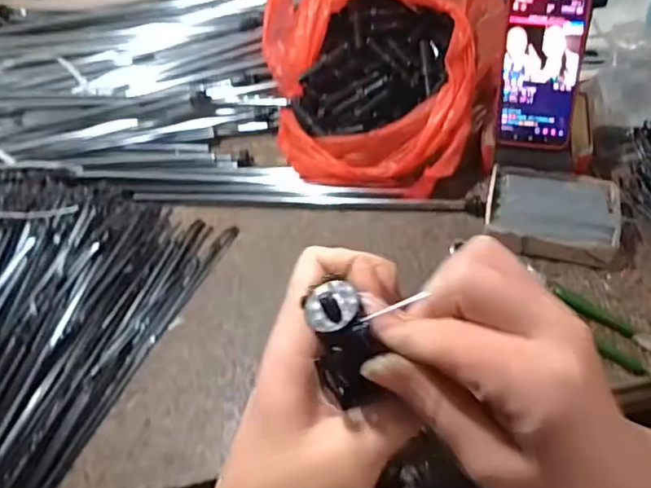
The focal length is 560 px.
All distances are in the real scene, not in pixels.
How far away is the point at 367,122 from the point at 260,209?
0.148 metres

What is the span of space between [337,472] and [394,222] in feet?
1.315

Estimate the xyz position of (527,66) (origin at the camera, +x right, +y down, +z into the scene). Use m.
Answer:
(0.197, -0.173, 0.506)

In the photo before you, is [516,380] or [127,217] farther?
[127,217]

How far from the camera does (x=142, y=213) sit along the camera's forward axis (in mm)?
629

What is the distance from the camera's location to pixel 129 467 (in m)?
0.503

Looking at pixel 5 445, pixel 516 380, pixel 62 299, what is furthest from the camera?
pixel 62 299

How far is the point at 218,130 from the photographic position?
71.7 centimetres

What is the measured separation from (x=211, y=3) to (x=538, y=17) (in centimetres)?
48.9

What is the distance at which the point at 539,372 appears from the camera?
0.174m

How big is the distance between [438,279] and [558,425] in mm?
60

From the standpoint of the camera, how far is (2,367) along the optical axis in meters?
0.530

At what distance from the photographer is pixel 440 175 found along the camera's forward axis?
56.5 cm

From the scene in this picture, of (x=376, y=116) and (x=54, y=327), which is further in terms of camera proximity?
(x=376, y=116)

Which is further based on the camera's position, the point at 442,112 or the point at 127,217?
the point at 127,217

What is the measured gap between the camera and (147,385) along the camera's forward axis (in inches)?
20.96

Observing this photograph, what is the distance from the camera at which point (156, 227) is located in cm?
62.3

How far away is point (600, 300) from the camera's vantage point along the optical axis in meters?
0.500

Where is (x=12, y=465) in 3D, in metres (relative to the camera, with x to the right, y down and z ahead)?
(-0.230, 0.164, 0.505)

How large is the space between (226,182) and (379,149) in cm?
18.2

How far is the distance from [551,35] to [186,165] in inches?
16.18

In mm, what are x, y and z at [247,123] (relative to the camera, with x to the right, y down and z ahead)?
(-89, -148, 693)

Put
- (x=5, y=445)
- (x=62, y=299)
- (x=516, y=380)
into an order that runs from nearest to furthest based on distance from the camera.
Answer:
(x=516, y=380) → (x=5, y=445) → (x=62, y=299)
